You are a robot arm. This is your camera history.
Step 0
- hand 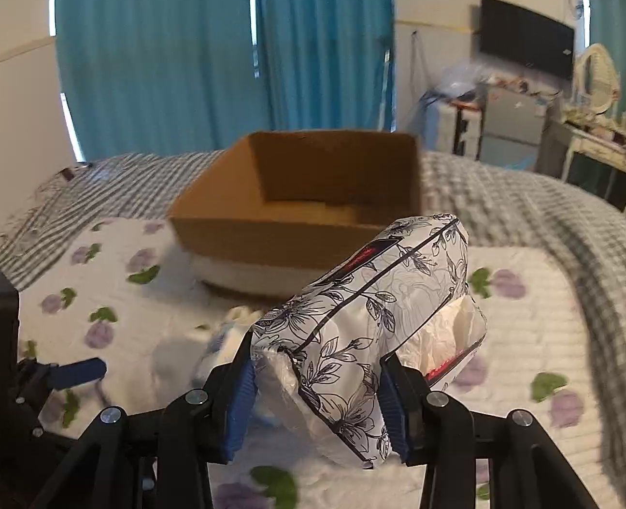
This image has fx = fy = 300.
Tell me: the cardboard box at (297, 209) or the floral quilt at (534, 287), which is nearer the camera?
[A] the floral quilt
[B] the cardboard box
[A]
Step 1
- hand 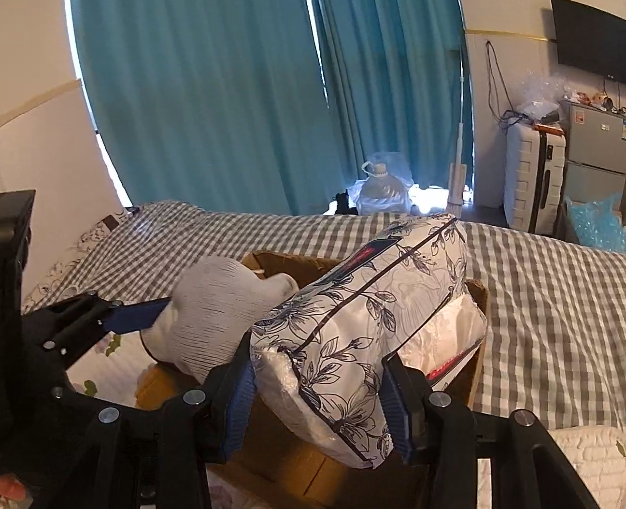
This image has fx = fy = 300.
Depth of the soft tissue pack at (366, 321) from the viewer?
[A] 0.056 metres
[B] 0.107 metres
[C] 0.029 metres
[B]
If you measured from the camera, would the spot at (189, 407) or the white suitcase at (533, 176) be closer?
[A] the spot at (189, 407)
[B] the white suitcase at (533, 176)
[A]
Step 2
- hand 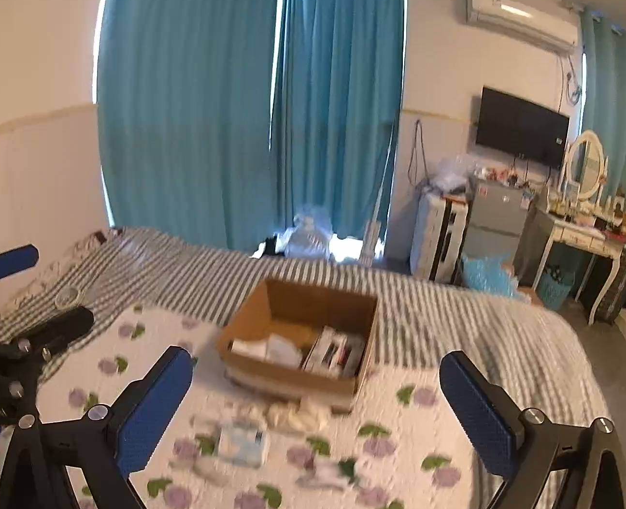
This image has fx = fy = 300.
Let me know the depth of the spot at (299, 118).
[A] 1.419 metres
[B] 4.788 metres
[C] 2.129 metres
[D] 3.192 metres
[C]
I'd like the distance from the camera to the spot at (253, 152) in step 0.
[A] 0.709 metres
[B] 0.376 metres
[B]
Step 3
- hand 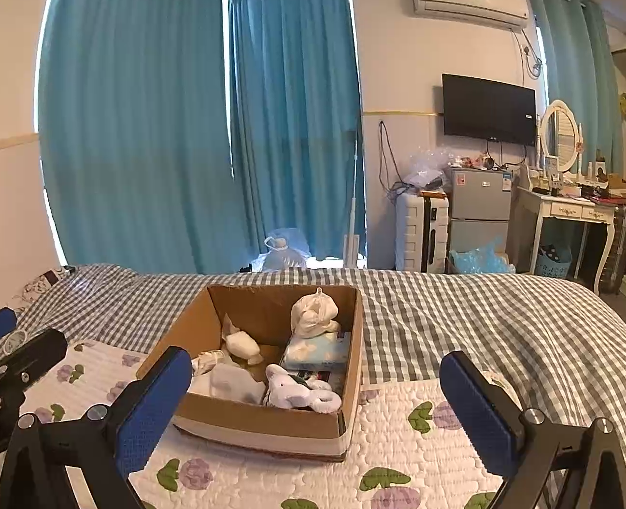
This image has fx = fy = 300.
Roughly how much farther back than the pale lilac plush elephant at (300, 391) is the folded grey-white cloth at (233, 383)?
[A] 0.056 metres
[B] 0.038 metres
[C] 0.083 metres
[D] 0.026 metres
[C]
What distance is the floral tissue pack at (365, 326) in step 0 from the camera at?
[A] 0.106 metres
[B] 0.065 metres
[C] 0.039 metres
[A]
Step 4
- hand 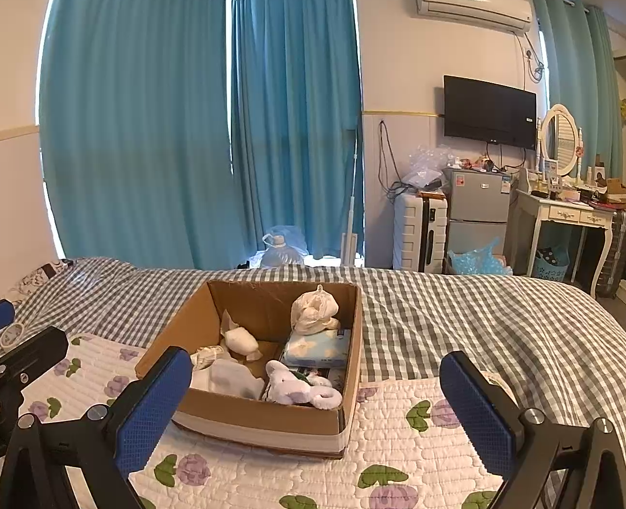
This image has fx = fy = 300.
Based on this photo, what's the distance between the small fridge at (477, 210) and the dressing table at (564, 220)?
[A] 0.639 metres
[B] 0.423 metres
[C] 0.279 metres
[A]
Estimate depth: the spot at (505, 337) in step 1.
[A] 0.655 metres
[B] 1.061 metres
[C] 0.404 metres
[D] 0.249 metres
[D]
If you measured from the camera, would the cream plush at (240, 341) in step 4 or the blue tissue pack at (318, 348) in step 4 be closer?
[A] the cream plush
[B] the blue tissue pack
[B]
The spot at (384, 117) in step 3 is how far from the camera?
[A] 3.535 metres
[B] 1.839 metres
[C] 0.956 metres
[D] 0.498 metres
[B]
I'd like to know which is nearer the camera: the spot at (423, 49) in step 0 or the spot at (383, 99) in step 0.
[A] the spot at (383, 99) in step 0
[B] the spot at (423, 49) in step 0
[B]
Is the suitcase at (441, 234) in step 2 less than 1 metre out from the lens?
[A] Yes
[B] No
[B]
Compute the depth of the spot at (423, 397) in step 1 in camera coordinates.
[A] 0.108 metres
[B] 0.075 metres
[B]
